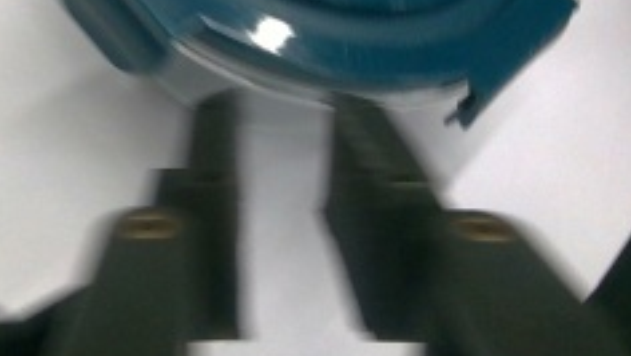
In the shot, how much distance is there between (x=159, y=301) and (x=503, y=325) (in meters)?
0.037

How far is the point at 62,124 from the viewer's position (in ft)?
0.559

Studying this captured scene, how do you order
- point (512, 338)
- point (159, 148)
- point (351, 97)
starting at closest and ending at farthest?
1. point (512, 338)
2. point (351, 97)
3. point (159, 148)

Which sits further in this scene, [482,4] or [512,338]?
[482,4]

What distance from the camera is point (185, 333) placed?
6.1 centimetres

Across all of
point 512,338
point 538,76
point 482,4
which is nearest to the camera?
point 512,338

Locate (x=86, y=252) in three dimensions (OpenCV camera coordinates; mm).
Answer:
(-66, 22, 161)

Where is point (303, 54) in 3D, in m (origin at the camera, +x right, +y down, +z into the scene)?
(-0.003, -0.027, 0.125)

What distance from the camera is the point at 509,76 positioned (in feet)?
0.486

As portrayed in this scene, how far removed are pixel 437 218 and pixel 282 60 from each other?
0.054 metres

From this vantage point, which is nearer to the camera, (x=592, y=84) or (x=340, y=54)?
(x=340, y=54)

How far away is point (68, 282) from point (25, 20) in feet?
0.285

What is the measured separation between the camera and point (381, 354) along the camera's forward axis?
0.604 feet

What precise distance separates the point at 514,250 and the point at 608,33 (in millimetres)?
240

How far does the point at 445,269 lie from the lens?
3.00 inches

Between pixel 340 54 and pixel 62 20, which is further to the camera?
pixel 62 20

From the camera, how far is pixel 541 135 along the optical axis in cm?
24.2

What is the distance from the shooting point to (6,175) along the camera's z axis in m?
0.159

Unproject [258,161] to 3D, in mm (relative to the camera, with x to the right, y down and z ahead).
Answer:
(-19, -5, 191)

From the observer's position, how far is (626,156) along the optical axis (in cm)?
25.5

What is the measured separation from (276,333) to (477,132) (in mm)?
112

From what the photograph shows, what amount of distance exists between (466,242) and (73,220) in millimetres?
123

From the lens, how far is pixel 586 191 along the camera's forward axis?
0.240m
